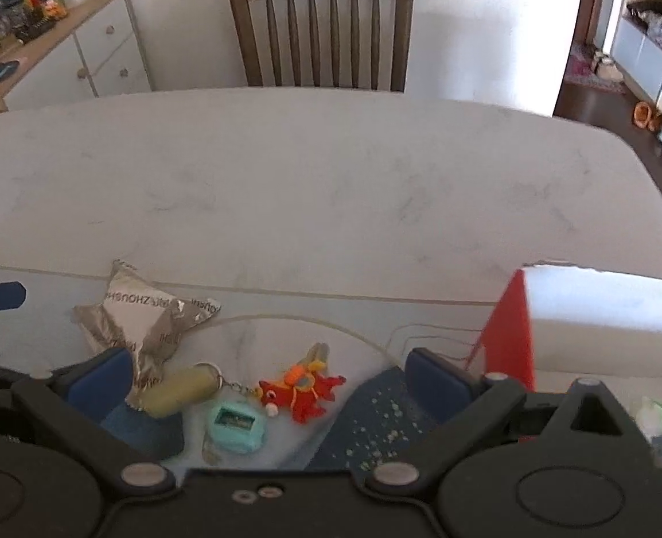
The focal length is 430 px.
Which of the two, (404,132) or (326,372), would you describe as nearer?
(326,372)

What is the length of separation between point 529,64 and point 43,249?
4.186ft

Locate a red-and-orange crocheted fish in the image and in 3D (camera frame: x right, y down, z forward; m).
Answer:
[302,390], at (-0.017, 0.077, 0.262)

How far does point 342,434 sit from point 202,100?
0.429 m

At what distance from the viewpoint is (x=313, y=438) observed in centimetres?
25.8

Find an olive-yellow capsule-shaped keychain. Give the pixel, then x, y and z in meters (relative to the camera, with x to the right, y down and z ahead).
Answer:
(178, 390), at (-0.094, 0.078, 0.250)

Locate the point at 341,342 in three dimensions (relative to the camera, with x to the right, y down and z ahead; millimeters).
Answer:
(8, 52, 300)

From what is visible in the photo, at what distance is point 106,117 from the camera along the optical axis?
48.4 cm

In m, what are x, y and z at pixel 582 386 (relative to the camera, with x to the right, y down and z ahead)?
(0.060, 0.027, 0.085)

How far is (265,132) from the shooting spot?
44.5cm

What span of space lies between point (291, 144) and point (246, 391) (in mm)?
263

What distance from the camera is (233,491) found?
0.054m

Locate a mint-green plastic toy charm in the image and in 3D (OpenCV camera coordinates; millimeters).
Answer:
(235, 425), at (-57, 97, 248)

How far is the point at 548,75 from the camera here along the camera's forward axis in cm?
108.7

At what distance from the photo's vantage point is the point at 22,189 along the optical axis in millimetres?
406

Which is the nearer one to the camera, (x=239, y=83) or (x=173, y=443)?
(x=173, y=443)

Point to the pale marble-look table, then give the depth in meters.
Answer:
(280, 181), 0.400 meters

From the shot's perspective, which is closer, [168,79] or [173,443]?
[173,443]

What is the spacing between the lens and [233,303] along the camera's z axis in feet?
1.045

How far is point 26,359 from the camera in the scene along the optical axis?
28.1 centimetres

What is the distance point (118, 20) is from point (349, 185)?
0.943m
